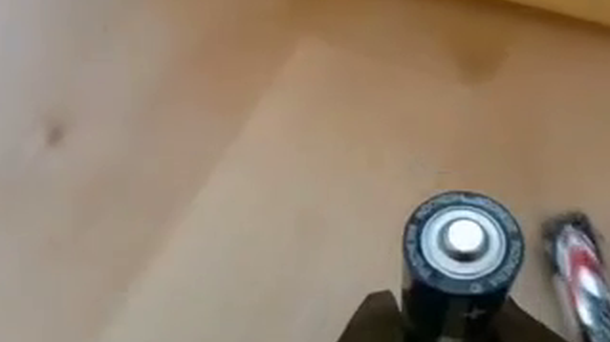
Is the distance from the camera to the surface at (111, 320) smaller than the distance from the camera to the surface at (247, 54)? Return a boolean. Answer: True
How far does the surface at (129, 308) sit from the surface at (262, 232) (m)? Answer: 0.030 meters.
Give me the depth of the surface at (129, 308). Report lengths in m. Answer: 0.126 meters.
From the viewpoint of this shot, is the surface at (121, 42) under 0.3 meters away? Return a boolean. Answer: True
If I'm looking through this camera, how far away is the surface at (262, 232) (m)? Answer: 0.130 meters.
